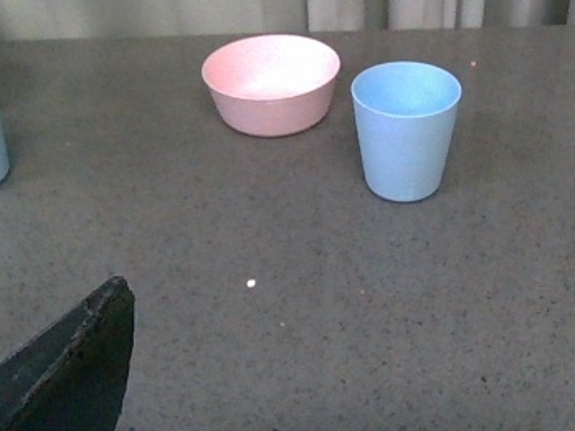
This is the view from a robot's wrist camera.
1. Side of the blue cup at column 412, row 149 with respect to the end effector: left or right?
right
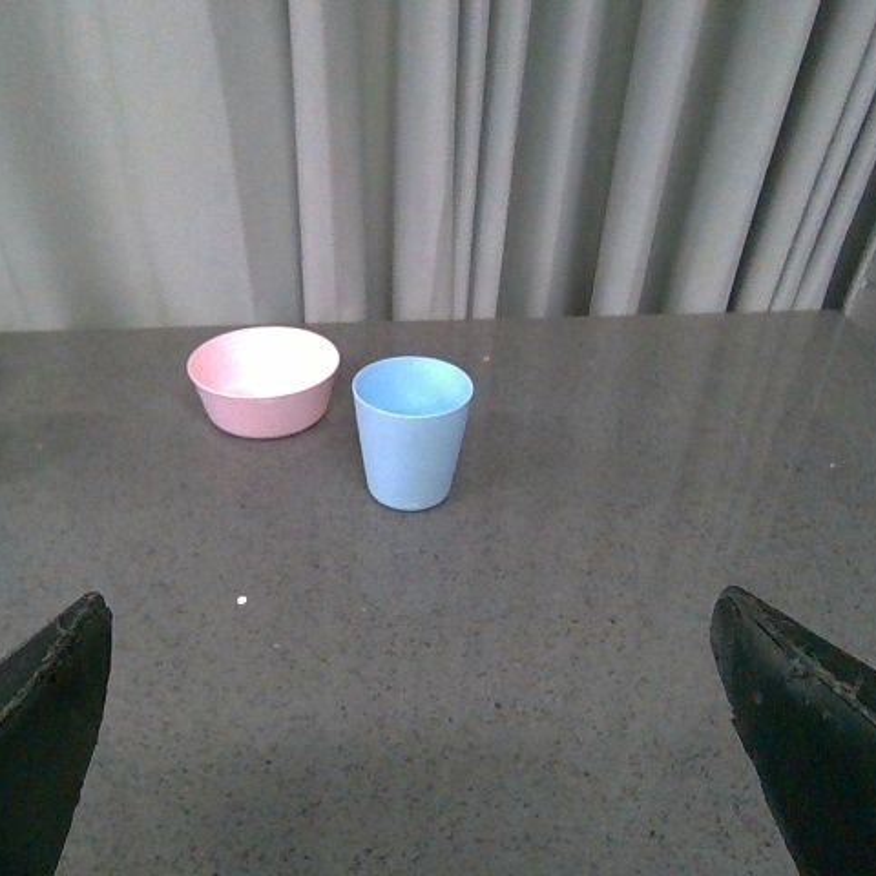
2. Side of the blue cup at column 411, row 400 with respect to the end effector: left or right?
right
